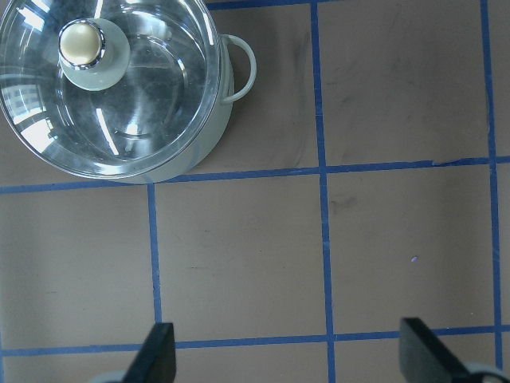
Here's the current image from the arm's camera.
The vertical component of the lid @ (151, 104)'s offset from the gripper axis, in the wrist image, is 14 cm up.
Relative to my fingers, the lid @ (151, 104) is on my left.
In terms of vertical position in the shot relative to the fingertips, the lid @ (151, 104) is further up.
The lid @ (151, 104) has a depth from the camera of 45 cm.
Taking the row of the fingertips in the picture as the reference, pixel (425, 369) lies below it.
